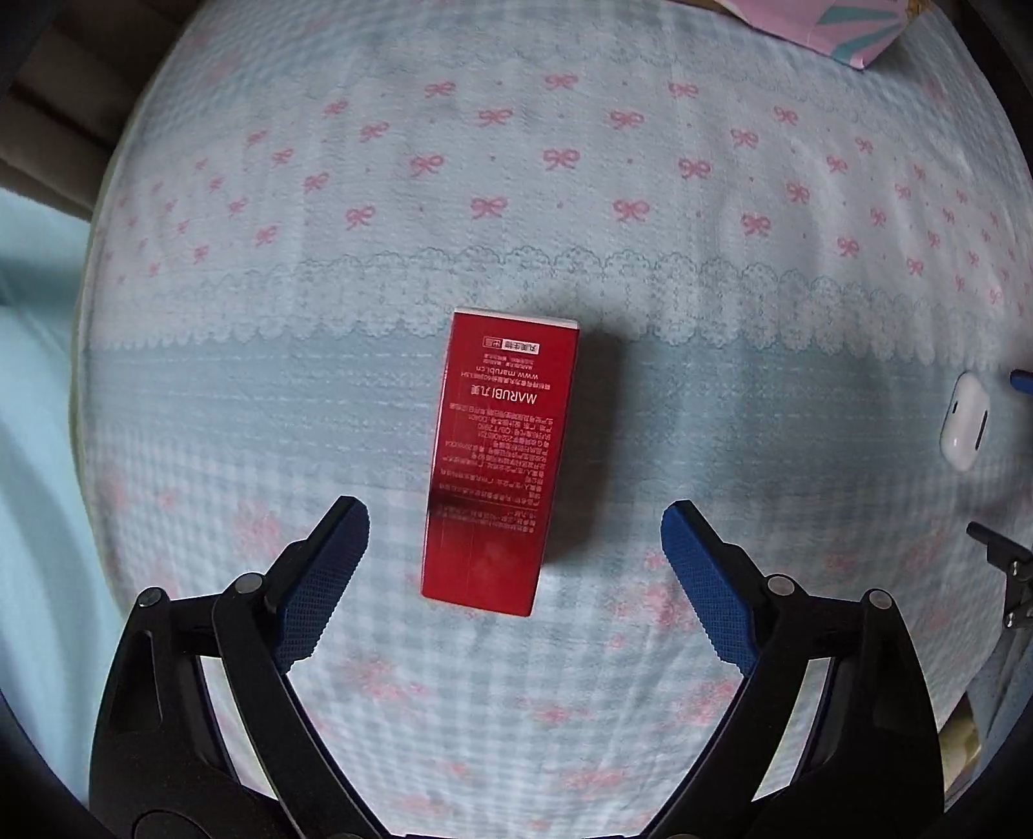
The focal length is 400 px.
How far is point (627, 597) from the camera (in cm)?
15.4
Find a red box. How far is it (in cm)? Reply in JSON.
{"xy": [501, 462], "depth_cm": 11.9}
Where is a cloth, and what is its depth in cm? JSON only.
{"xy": [582, 194], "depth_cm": 14.8}
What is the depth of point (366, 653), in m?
0.168
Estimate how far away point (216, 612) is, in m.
0.054
